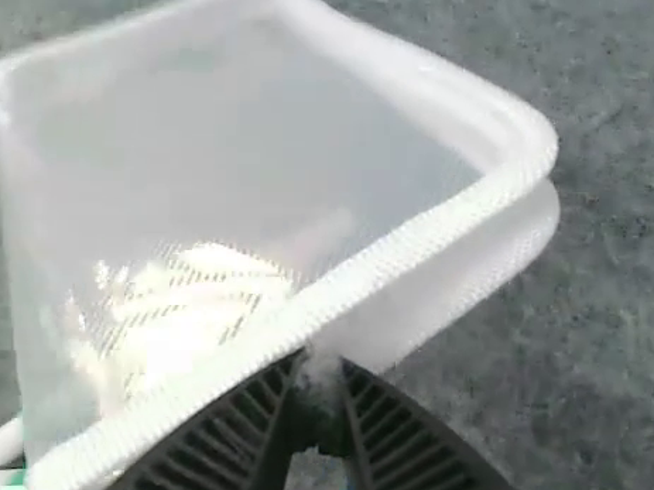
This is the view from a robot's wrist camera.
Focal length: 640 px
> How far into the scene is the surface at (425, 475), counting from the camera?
roughly 9.4 cm
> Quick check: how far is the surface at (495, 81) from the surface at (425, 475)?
roughly 19.0 cm
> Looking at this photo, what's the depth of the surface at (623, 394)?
roughly 18.7 cm
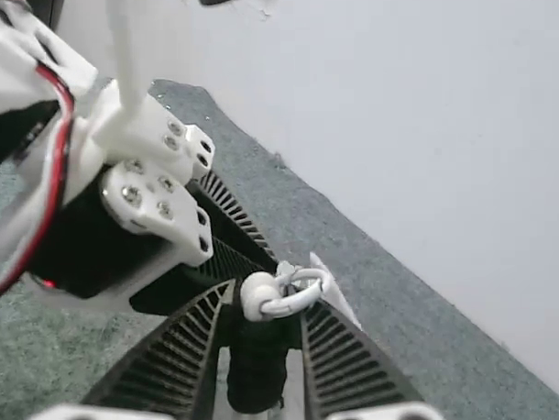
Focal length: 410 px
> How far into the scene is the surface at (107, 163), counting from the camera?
roughly 10.7 cm
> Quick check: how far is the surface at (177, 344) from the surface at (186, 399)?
roughly 1.6 cm
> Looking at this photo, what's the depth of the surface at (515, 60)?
roughly 42.9 cm
